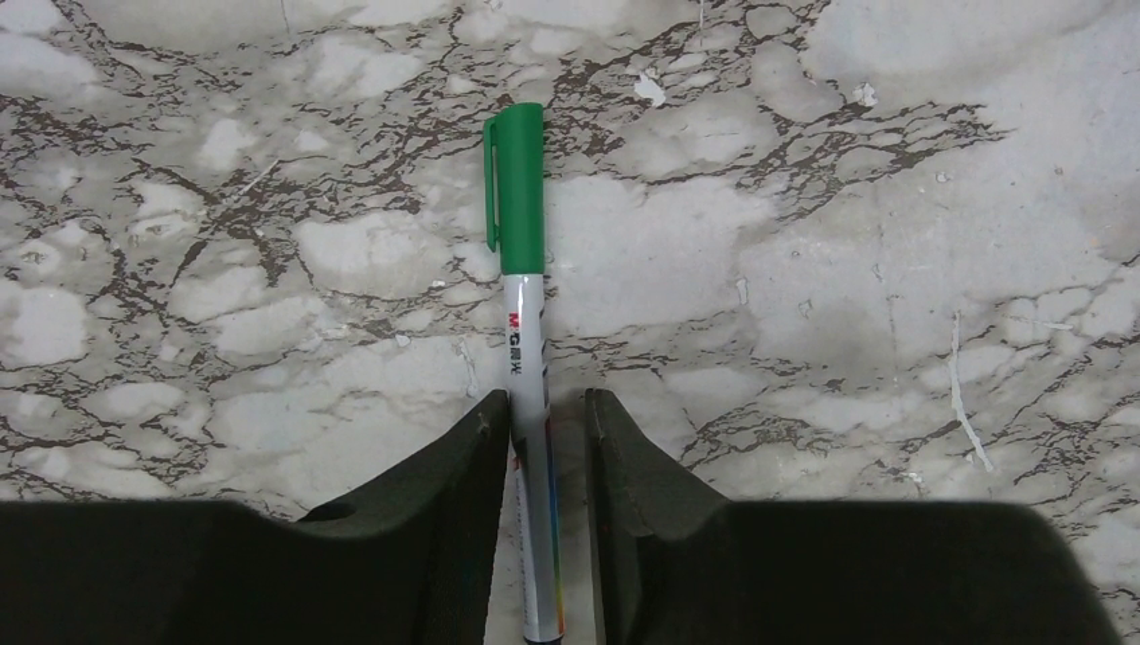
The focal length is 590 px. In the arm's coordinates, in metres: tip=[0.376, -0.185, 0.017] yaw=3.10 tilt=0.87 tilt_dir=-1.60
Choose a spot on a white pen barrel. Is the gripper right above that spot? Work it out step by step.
White pen barrel: pixel (533, 462)
Going straight down, the gripper lands at: (546, 402)
Gap right in the picture ≈ -0.002 m
Gap up in the picture ≈ -0.014 m
Picture right, in the arm's axes = (cos(yaw), sin(yaw)) = (cos(3.10), sin(3.10)) = (-0.999, 0.042)
Picture up, in the arm's axes = (-sin(yaw), cos(yaw)) = (-0.042, -0.999)
Move = gap right * picture right + gap up * picture up = -0.002 * (-0.999, 0.042) + (-0.014) * (-0.042, -0.999) = (0.003, 0.014) m
New position = tip + move = (0.376, -0.185) + (0.003, 0.014) = (0.379, -0.171) m
Length of the move = sqrt(0.003^2 + 0.014^2) = 0.014 m
Lined up (within 0.02 m)? 0.014 < 0.02, so yes
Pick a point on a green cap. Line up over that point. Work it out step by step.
Green cap: pixel (512, 131)
Going straight down, the gripper lands at: (546, 402)
Gap right in the picture ≈ -0.007 m
Gap up in the picture ≈ 0.066 m
Picture right, in the arm's axes = (cos(yaw), sin(yaw)) = (cos(3.10), sin(3.10)) = (-0.999, 0.042)
Picture up, in the arm's axes = (-sin(yaw), cos(yaw)) = (-0.042, -0.999)
Move = gap right * picture right + gap up * picture up = -0.007 * (-0.999, 0.042) + 0.066 * (-0.042, -0.999) = (0.004, -0.066) m
New position = tip + move = (0.376, -0.185) + (0.004, -0.066) = (0.380, -0.251) m
Length of the move = sqrt(0.004^2 + (-0.066)^2) = 0.066 m
Lined up before the move (within 0.02 m)? 0.066 >= 0.02, so no
